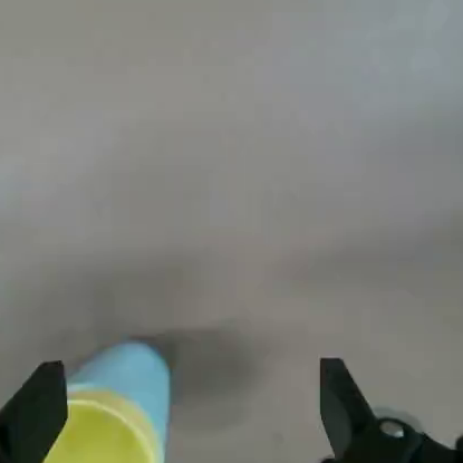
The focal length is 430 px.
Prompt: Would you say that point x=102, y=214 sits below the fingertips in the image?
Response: No.

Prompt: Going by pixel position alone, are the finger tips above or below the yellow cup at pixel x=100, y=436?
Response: The finger tips appear above the yellow cup at pixel x=100, y=436 in the image.

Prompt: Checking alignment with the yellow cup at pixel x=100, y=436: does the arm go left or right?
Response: Easy: left.

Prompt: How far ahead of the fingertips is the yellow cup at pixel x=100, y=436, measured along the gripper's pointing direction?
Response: Roughly 5.2 cm ahead of the tips.

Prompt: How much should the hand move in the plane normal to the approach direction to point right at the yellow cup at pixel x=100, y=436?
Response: Shift 5.1 cm left and 6.5 cm down.

